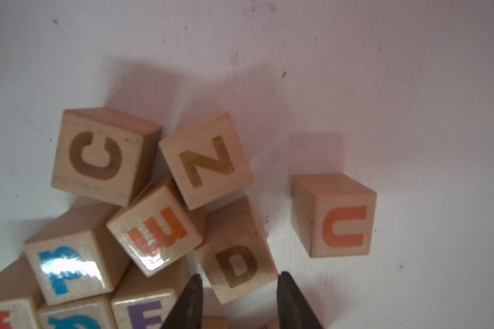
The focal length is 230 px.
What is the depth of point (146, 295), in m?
0.102
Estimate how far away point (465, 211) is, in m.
0.142
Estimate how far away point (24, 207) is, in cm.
11.7
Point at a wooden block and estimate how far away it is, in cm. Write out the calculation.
Pixel: (205, 159)
Opposite edges: (172, 175), (241, 147)
Size in the image = √((241 - 172)² + (175 - 147)²) = 74 px
Real size ≈ 3.0 cm
Depth = focal length · real size / size in the image = 230 · 3.0 / 74 = 9.3 cm
